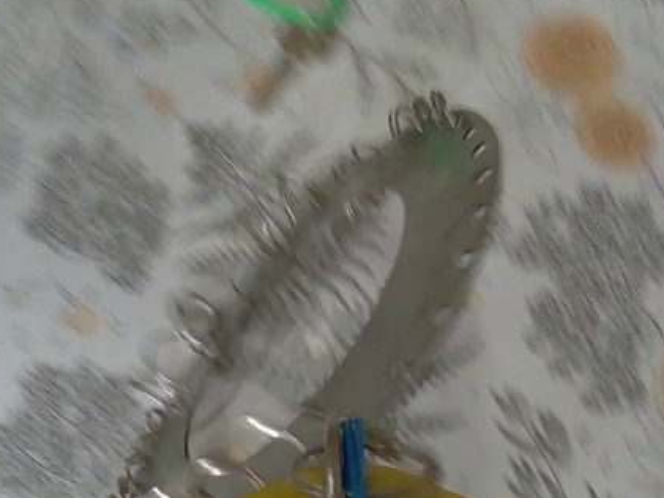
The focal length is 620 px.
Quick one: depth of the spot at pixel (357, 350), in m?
The camera is 0.219 m from the spot at pixel (357, 350).
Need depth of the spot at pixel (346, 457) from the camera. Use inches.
Depth: 3.1 in.
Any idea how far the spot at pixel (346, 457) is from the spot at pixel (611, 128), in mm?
About 212 mm apart.
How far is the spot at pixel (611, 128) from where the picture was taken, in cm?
24.5 cm from the camera.
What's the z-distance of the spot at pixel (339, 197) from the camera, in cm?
About 24.1 cm from the camera.
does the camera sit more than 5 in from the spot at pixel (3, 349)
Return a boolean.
True
